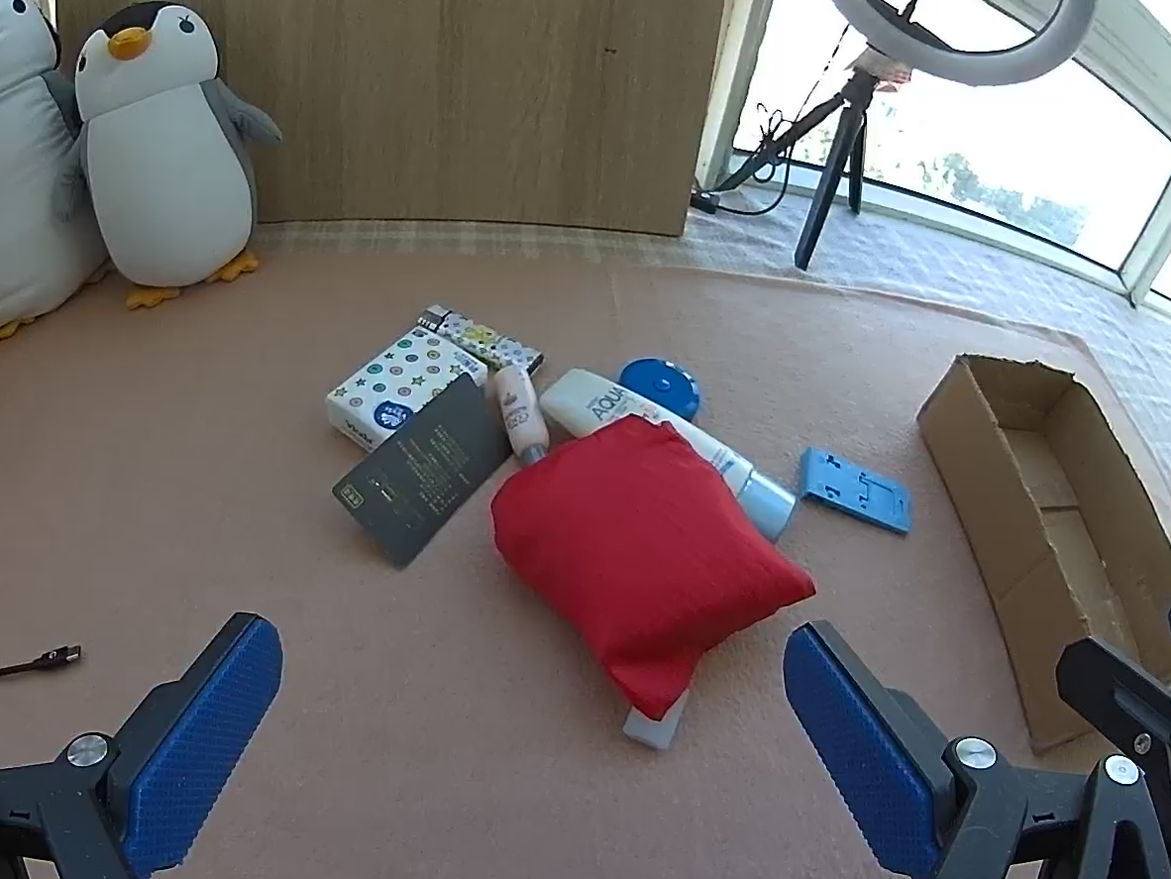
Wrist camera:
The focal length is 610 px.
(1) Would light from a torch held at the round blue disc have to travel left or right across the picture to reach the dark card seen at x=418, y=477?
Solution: left
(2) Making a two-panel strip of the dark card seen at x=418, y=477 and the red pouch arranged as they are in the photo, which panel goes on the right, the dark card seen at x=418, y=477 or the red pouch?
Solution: the red pouch
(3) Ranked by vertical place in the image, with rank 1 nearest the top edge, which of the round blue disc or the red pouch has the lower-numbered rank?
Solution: the round blue disc
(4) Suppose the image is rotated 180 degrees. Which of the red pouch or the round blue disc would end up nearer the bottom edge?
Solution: the round blue disc
